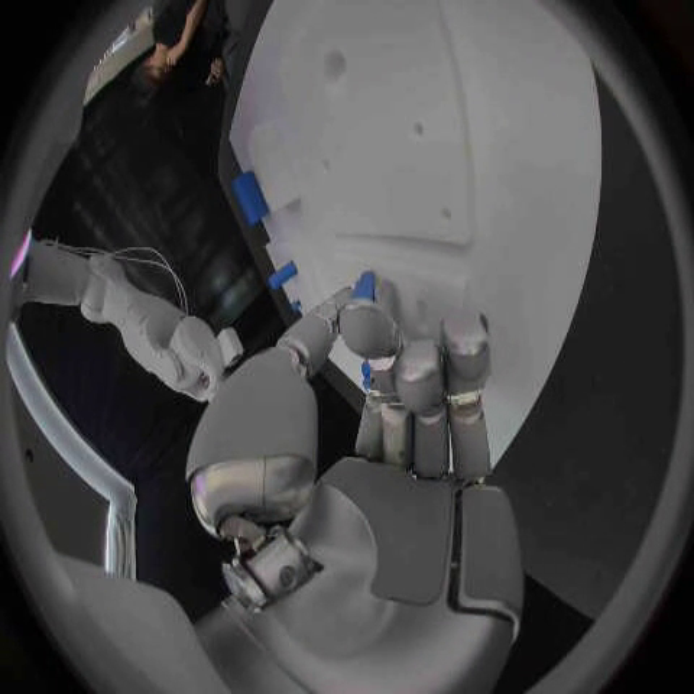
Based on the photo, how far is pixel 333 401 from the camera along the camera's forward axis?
879 mm

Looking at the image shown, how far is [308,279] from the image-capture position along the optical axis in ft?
0.772

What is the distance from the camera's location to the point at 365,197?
102 millimetres

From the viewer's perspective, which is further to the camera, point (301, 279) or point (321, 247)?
point (301, 279)

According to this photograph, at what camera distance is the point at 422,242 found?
0.098 m

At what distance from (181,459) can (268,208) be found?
1527 mm

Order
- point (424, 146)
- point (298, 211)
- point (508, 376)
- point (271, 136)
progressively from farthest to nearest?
point (298, 211) > point (271, 136) > point (508, 376) > point (424, 146)

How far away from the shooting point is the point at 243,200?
215 mm

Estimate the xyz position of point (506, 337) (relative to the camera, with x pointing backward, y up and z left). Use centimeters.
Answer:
(-8.4, 0.4, -8.0)

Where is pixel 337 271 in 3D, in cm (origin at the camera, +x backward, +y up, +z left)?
(-17.2, 5.5, 1.2)

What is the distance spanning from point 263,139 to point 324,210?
0.091 meters

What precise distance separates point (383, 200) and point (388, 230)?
0.047 ft

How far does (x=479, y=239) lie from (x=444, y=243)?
0.019 m

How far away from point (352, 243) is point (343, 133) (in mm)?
68

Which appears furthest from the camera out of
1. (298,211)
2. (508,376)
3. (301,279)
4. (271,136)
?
(301,279)

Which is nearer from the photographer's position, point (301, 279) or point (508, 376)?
point (508, 376)

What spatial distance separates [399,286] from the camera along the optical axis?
0.120 metres

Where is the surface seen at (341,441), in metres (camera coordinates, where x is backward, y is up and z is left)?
(-0.739, -0.290, 0.036)

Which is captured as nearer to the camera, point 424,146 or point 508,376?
point 424,146

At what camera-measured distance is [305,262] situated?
216mm

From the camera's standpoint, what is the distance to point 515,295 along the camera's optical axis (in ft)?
0.232

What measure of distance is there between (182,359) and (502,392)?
1.347 ft

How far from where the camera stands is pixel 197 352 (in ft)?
0.893
